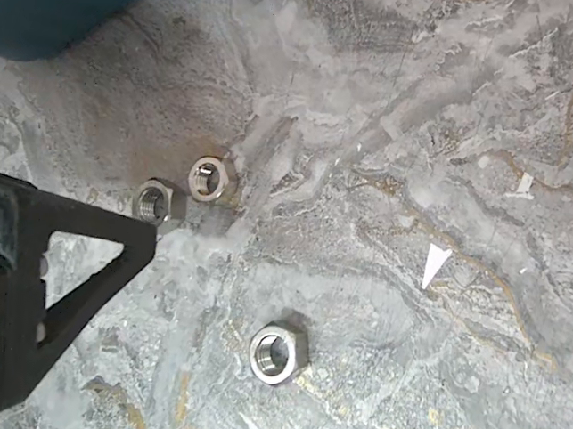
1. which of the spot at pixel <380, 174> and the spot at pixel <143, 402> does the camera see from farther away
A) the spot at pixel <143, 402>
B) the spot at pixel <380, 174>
A
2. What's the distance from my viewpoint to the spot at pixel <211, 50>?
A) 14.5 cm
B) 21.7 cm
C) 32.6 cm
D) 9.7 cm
C
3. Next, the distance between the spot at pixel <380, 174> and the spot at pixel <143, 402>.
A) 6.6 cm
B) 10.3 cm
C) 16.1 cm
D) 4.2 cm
C
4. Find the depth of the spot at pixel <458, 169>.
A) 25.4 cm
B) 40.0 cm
A
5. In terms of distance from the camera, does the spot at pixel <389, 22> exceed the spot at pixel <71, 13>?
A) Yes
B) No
B
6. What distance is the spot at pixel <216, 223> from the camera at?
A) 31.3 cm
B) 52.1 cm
A
